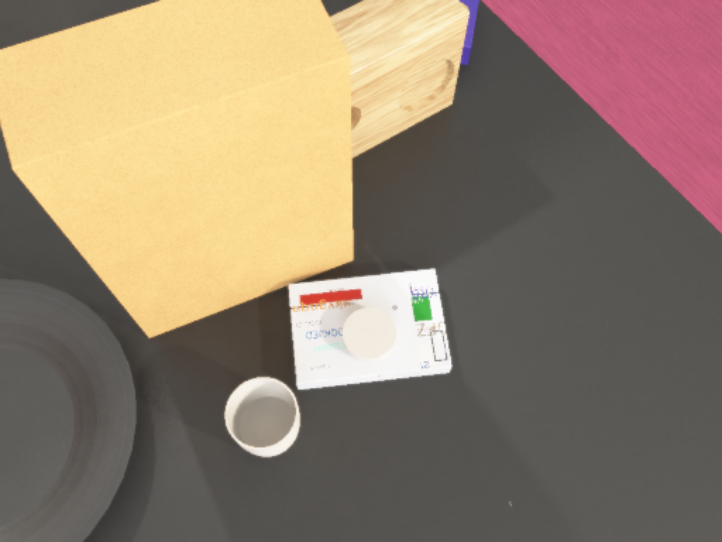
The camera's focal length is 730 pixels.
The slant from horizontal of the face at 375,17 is 0°.
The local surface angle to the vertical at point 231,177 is 0°.
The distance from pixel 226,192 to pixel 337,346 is 15.8 centimeters.
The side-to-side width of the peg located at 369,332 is 3.8 centimeters.
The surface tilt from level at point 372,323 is 0°.
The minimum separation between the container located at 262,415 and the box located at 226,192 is 7.1 centimeters.
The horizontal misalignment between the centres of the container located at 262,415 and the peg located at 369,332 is 9.3 centimeters.
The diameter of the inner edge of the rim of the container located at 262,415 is 4.5 centimeters.
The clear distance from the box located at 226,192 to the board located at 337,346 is 0.6 centimeters.
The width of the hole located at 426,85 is 5.4 centimeters.
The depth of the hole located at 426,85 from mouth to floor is 0.6 centimeters.
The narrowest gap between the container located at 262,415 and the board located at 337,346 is 1.0 centimeters.
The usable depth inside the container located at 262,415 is 3.8 centimeters.
